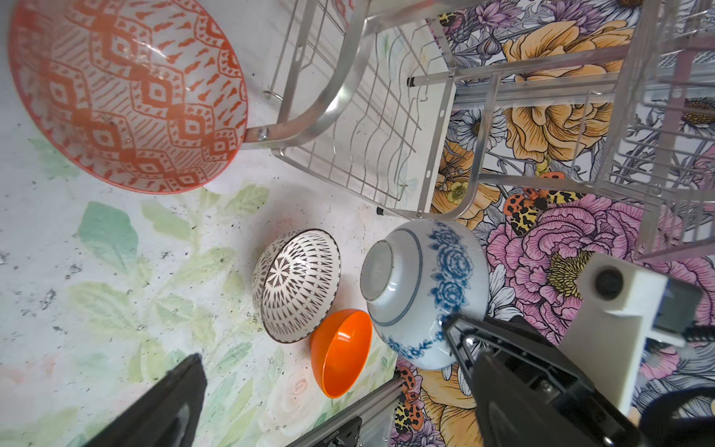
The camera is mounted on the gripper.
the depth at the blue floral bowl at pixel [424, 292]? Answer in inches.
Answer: Approximately 7.7 inches
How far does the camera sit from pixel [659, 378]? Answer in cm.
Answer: Approximately 52.8 centimeters
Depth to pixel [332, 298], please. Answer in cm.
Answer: Approximately 32.9 centimeters
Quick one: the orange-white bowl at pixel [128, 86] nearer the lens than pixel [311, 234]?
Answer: Yes
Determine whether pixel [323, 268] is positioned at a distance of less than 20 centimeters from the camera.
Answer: No
